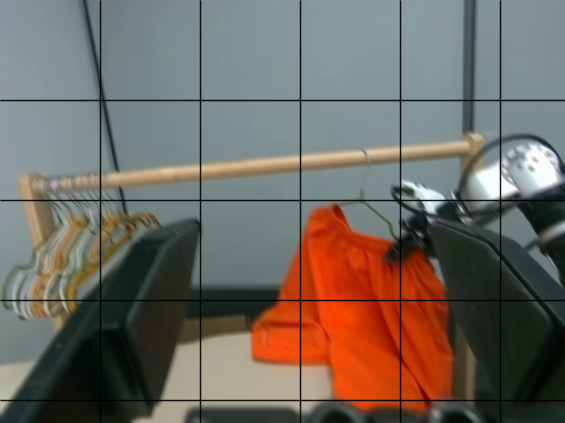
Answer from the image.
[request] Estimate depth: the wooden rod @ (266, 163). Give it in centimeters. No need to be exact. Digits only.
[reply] 63
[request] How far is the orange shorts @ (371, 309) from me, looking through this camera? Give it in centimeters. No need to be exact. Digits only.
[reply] 59
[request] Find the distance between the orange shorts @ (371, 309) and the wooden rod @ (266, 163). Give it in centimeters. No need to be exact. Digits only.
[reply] 31
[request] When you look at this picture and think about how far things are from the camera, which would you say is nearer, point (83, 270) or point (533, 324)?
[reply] point (533, 324)
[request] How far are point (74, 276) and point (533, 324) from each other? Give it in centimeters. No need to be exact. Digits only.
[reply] 61
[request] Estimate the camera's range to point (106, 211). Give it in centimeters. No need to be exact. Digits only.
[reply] 63
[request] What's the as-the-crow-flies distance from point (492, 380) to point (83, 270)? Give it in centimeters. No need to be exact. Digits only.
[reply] 60
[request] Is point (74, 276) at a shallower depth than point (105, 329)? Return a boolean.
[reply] false
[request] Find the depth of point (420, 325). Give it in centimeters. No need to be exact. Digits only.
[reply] 53
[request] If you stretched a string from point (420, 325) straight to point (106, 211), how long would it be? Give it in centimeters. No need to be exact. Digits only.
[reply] 56
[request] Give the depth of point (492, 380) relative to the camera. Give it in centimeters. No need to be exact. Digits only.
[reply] 8
